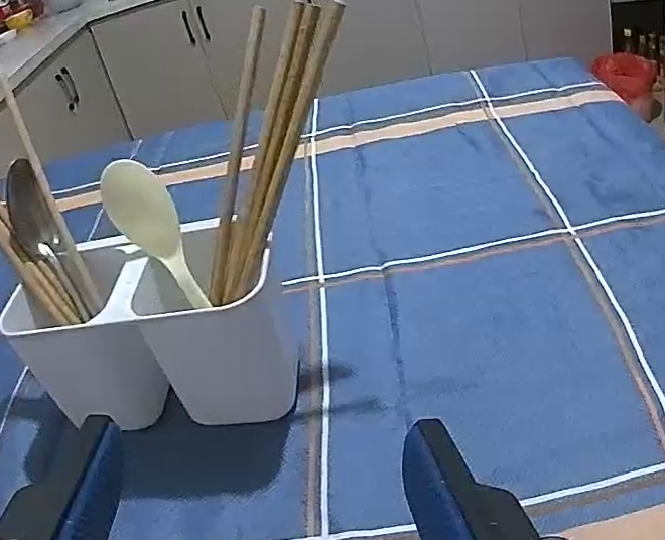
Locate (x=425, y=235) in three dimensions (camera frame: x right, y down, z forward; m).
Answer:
(0.069, -0.025, 0.451)

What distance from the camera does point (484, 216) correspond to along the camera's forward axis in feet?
1.492

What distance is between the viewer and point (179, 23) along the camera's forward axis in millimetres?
2067

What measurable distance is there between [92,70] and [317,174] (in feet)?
5.958

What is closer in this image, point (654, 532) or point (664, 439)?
point (654, 532)

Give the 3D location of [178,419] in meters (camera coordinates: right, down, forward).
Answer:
(-0.090, 0.090, 0.354)

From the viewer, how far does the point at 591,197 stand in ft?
1.460

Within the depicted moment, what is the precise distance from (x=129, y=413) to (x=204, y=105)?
2094mm

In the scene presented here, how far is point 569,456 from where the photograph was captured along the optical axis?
28.2cm

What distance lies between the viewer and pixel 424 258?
0.429 m

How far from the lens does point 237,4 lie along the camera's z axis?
2044 millimetres

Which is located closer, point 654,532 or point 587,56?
point 654,532

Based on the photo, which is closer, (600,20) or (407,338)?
(407,338)

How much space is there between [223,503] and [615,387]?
21.8 centimetres

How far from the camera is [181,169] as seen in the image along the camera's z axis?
0.622 metres

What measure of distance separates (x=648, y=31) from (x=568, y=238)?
2313 mm

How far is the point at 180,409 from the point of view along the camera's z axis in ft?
1.181
